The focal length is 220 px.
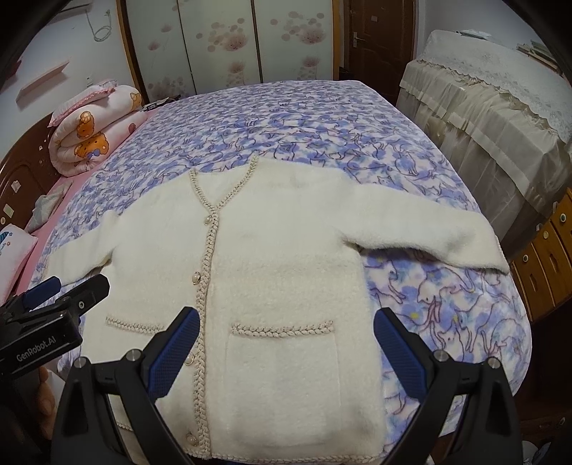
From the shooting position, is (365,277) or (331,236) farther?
(331,236)

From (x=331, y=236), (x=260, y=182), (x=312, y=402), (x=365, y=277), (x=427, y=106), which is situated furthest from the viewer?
(x=427, y=106)

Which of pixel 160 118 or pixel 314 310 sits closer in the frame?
pixel 314 310

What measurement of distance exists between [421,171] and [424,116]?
1073 millimetres

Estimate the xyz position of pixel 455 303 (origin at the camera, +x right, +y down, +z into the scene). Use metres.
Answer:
(0.288, 0.098, 0.283)

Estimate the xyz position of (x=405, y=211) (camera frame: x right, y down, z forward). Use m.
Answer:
(0.247, -0.072, 0.405)

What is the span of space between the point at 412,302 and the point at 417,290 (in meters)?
0.023

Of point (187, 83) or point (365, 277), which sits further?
point (187, 83)

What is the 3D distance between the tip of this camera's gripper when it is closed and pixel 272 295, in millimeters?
197

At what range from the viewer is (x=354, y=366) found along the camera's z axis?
25.0cm

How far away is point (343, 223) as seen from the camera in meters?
0.385

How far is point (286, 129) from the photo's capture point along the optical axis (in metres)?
0.660

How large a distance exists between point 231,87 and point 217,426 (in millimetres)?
2433

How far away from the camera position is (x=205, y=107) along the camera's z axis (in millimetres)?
1012

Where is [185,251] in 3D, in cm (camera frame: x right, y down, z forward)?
(-19.0, 1.0, 38.1)

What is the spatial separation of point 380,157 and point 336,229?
0.321 meters

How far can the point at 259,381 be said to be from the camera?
0.250 metres

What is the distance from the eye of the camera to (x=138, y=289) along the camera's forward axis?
1.119ft

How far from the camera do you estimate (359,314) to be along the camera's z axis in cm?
29.4

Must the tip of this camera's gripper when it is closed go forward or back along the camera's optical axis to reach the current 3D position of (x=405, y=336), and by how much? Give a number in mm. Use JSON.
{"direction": "back", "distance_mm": 47}

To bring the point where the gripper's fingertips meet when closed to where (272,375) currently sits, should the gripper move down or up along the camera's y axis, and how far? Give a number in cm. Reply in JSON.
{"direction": "down", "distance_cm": 13.4}

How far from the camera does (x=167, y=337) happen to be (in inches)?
3.27

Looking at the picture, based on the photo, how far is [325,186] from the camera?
449mm

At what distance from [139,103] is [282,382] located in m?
1.740

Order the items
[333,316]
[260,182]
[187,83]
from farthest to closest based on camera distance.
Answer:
[187,83]
[260,182]
[333,316]

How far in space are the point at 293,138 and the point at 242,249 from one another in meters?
0.417

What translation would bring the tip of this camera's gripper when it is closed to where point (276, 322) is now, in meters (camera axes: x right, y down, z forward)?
(-0.015, 0.071, 0.167)
